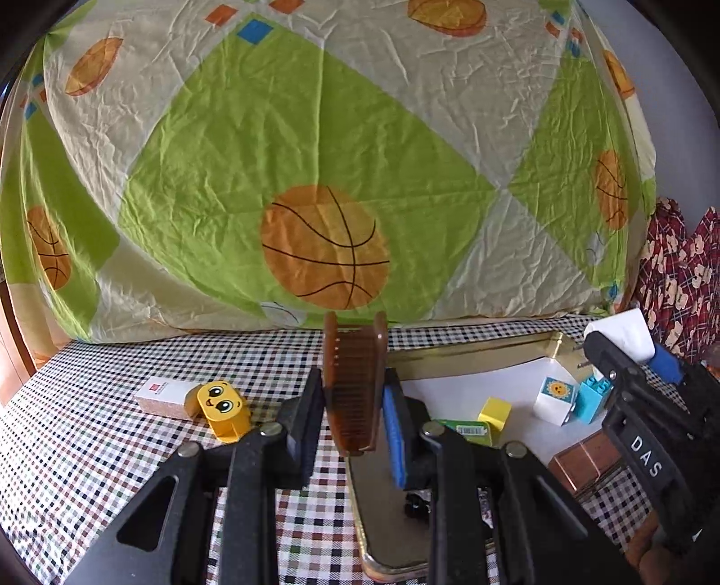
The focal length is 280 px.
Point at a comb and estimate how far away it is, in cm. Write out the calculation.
Position in the image: (353, 387)
Endpoints: (324, 384), (382, 384)
Span in pixels = 382 - 324 = 58 px
Real span ≈ 2.3 cm
Distance from the camera = focal length · real span / span in pixels = 280 · 2.3 / 58 = 11.1 cm
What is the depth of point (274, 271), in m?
0.33
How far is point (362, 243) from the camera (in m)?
0.33
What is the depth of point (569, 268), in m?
0.37
